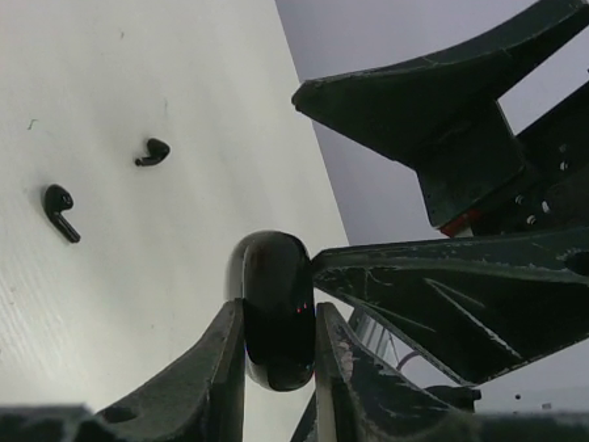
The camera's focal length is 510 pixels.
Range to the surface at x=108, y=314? The depth is 28.6cm.
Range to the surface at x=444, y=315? The depth is 17.4cm.
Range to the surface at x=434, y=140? The depth is 24.2cm.
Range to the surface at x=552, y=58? The depth is 67.6cm.
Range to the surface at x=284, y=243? The depth is 14.7cm.
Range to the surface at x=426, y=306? The depth is 17.1cm.
